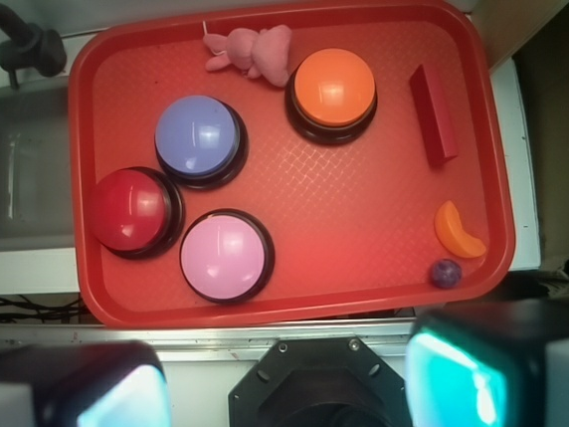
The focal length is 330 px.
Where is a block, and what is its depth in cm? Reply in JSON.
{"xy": [432, 113], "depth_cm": 29.4}
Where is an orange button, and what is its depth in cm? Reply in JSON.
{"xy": [333, 92], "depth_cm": 28.2}
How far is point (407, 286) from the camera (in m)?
0.306
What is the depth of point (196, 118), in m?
0.280
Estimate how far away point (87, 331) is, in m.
0.309
